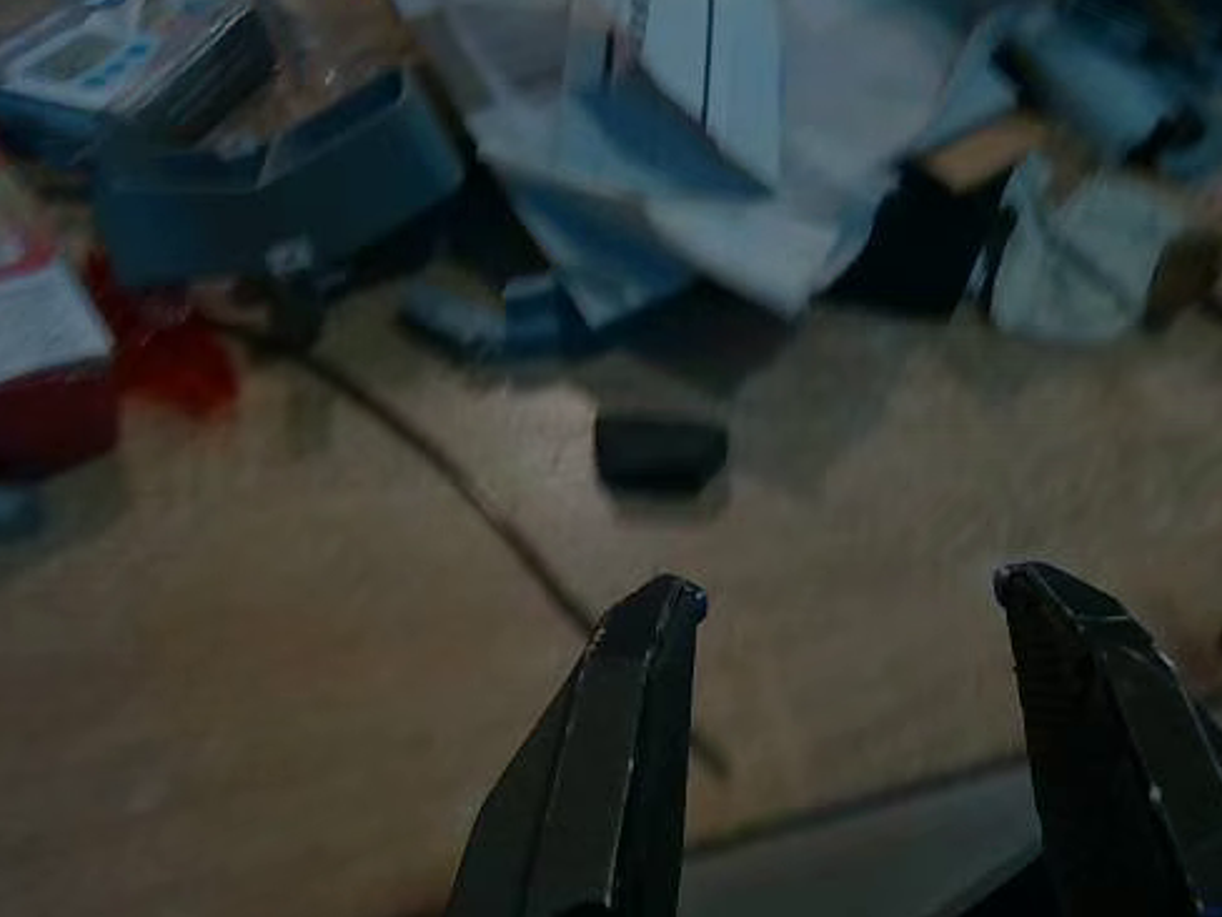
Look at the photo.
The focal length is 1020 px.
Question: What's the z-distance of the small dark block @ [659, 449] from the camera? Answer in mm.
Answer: ~257 mm

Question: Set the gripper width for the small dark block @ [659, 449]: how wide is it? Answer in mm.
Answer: ~21 mm

